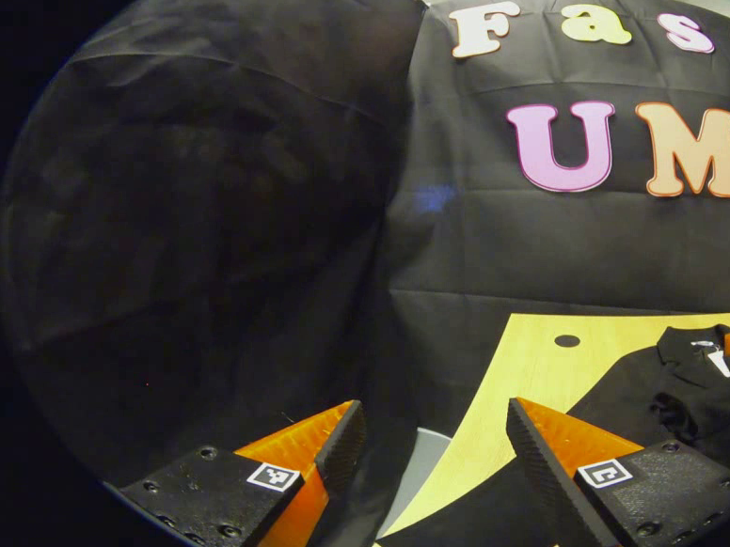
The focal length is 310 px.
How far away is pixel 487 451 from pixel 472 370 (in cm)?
71.1

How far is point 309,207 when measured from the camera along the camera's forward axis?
21.63 inches

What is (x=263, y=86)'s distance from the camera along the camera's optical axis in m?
0.376

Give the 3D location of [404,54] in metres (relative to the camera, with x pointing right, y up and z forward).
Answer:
(0.071, 0.806, 0.716)

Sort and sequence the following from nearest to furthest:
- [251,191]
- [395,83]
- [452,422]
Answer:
1. [251,191]
2. [395,83]
3. [452,422]

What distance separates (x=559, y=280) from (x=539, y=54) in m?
0.804

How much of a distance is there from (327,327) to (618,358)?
57.0cm

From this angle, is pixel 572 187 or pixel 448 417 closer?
pixel 572 187

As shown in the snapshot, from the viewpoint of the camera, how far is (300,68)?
0.422 m

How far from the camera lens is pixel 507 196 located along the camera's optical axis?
2.473 ft

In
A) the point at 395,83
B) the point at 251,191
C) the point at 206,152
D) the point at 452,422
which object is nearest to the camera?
the point at 206,152

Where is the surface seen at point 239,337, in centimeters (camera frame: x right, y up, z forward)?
(-20.1, -11.2, 42.9)

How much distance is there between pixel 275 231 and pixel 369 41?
0.617 m

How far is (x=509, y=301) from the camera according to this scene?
0.815 m

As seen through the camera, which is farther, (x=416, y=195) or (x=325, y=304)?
(x=416, y=195)

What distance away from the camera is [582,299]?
666mm

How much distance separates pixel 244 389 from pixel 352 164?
0.566m

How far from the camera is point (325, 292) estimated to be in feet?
2.039

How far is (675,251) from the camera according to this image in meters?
0.445

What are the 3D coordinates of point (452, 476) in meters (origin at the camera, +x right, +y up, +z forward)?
(0.075, -0.245, 0.236)

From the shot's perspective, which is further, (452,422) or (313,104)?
(452,422)

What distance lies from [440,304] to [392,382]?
340 millimetres

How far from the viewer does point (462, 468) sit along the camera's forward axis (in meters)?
0.244
